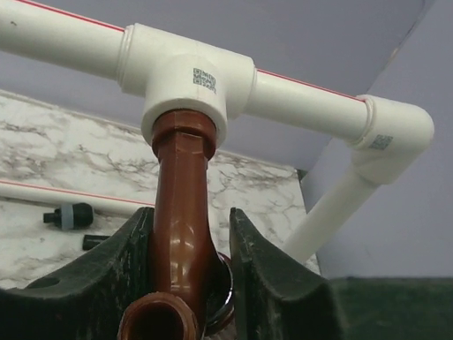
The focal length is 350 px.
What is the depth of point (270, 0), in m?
0.544
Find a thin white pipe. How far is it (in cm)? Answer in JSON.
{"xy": [334, 208], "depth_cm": 25.0}
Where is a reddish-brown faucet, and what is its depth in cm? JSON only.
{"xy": [163, 328], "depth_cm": 8.7}
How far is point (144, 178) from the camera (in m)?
0.627
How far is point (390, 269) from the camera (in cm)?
51.8
